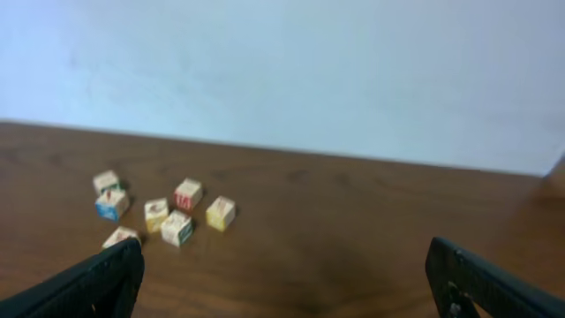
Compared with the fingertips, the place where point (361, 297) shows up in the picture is lower.
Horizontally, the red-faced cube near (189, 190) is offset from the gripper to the left.
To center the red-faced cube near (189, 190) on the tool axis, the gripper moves 14 centimeters to the left and 16 centimeters down.
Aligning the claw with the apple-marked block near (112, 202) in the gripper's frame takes 24 centimeters to the left and 16 centimeters down.
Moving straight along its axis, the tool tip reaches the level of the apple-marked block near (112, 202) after 27 centimeters.
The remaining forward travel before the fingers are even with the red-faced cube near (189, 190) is 31 centimeters.
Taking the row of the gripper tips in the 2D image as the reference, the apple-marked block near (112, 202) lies above it.
